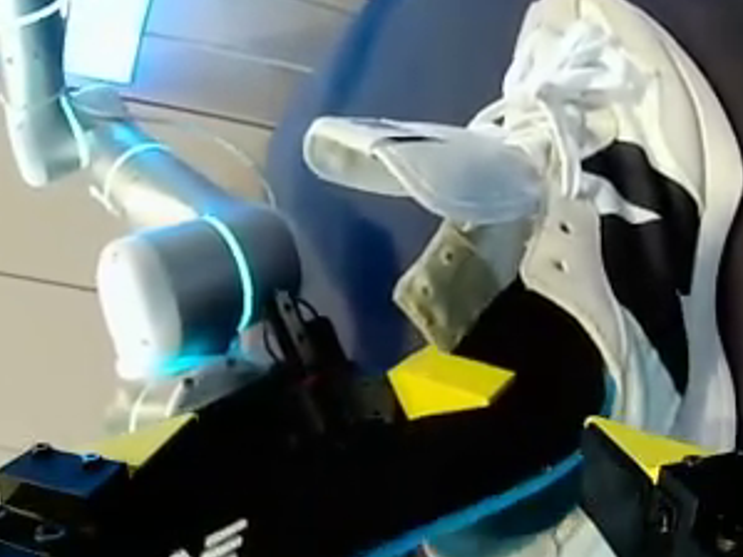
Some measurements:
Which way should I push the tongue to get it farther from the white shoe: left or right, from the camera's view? left
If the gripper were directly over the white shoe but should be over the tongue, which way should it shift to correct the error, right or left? left
